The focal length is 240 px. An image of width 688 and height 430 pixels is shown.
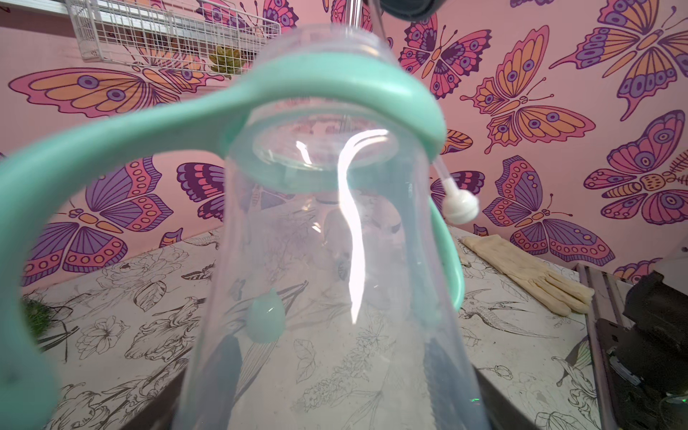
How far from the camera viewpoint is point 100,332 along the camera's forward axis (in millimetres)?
345

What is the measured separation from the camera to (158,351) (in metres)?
0.33

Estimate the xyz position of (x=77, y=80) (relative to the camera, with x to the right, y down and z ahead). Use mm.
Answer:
(-410, -197, 387)

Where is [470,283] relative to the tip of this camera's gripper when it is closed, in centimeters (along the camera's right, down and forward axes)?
(28.3, 8.8, 39.8)

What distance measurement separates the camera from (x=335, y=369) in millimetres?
119

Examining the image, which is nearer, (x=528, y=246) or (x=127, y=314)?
(x=127, y=314)

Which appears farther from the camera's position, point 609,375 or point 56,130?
point 56,130

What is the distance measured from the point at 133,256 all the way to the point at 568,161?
0.98 meters

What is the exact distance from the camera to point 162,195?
52.2 centimetres

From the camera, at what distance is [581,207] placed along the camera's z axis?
553mm

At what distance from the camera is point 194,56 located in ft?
1.60

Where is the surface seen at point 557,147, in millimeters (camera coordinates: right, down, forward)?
(519, -137, 554)

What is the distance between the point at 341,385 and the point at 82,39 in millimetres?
566

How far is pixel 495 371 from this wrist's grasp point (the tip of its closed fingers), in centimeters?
36.8

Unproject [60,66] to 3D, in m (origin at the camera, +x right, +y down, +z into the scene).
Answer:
(-0.418, -0.208, 0.369)

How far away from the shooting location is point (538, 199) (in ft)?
1.97

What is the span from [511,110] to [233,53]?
668 mm

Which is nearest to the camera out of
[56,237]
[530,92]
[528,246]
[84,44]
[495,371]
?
[495,371]

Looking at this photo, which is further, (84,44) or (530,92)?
(530,92)

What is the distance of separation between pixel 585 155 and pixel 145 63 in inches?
35.96

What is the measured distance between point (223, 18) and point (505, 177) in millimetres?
768

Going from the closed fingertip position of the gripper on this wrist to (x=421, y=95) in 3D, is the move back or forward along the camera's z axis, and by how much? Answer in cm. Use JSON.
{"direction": "back", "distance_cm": 4.4}

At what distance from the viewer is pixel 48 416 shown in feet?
0.84

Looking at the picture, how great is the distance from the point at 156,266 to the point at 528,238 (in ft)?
2.89

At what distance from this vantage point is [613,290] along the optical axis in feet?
1.63

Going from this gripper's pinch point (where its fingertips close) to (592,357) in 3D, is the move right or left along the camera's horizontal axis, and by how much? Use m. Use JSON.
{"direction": "right", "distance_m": 0.395}

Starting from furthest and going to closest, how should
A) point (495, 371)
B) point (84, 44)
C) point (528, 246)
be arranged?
point (528, 246), point (84, 44), point (495, 371)
